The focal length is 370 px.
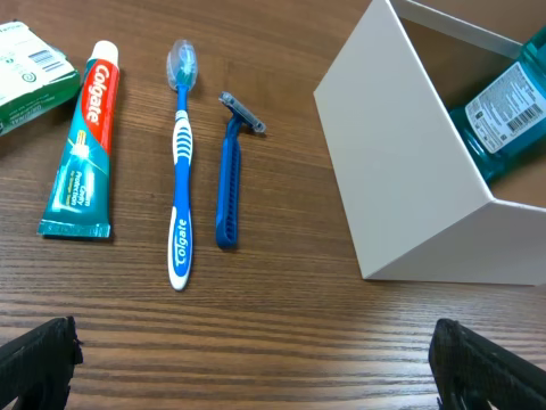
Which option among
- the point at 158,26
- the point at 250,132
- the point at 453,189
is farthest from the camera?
the point at 158,26

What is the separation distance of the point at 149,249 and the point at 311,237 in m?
0.109

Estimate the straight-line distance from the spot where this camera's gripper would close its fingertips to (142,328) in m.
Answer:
0.108

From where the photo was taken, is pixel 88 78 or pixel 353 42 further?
pixel 353 42

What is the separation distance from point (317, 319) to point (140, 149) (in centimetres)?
15.5

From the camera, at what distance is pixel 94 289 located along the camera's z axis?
181 mm

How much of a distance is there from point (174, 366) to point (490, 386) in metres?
0.145

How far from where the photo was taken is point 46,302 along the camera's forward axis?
169 mm

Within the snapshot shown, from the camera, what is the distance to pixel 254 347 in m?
0.199

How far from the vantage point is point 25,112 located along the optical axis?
0.654ft

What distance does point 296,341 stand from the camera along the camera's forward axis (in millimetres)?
212

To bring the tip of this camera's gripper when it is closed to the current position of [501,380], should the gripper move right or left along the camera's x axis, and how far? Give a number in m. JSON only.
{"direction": "right", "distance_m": 0.048}

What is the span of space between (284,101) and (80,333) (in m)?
0.239

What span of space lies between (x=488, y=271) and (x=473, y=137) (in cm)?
13.5

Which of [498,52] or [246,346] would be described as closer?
[246,346]

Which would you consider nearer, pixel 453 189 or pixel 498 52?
pixel 453 189

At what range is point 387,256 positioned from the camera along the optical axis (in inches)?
9.11

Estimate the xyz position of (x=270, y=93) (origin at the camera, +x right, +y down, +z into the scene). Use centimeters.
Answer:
(-0.3, -9.6, 32.2)

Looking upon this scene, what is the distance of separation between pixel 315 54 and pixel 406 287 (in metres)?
0.253

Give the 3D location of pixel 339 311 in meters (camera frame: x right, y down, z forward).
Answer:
(0.042, 0.067, 0.234)

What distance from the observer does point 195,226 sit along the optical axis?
0.224 metres

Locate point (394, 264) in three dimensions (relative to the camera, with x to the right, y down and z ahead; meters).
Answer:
(0.075, 0.037, 0.233)

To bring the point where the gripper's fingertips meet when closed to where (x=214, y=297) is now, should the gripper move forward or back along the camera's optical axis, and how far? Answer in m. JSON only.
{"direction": "forward", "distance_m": 0.110}

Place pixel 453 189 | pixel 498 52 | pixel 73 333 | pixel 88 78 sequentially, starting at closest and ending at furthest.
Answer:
pixel 73 333
pixel 453 189
pixel 88 78
pixel 498 52

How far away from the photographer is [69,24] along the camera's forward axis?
27.0 cm

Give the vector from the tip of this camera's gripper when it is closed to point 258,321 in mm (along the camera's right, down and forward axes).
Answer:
(-3, 32, 114)

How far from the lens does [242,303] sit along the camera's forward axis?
210 mm
